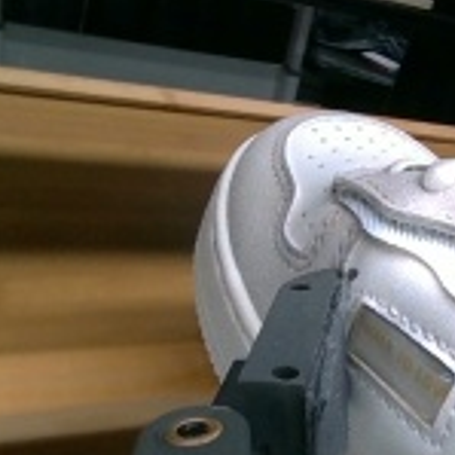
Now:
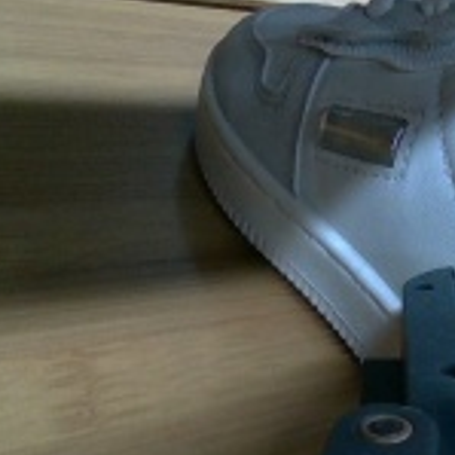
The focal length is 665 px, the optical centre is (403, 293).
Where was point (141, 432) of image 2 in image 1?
[26, 319]
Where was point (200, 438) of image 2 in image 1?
[62, 325]
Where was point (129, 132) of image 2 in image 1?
[65, 176]
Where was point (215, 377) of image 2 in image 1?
[82, 299]
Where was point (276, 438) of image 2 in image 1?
[112, 331]
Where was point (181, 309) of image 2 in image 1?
[71, 267]
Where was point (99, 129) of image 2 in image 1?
[44, 173]
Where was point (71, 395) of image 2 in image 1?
out of view
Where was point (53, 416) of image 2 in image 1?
out of view
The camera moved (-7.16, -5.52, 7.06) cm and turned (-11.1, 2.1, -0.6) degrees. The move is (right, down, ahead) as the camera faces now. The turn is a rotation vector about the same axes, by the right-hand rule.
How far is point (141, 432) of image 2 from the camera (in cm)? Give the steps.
Match in image 1: (26, 319)
Lens distortion: small
Without the rotation = (26, 319) rotated by (11.1, -2.1, 0.6) degrees = (-11, 184)
Disparity in y = 184 - 432 = -248 px
Pixels from centre = 184 - 293 = -109 px
Depth = (focal length * move down - pixels from centre * move ahead) / disparity = (665 * (-5.52) - (-109) * 7.06) / (-248) = (-3670.8 - (-769.54)) / (-248) = -2901.26 / (-248) = 11.7 cm
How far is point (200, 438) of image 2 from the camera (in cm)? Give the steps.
Match in image 1: (62, 325)
Lens distortion: small
Without the rotation = (62, 325) rotated by (11.1, -2.1, 0.6) degrees = (27, 191)
Disparity in y = 191 - 438 = -247 px
Pixels from centre = 191 - 293 = -102 px
Depth = (focal length * move down - pixels from centre * move ahead) / disparity = (665 * (-5.52) - (-102) * 7.06) / (-247) = (-3670.8 - (-720.12)) / (-247) = -2950.68 / (-247) = 11.9 cm
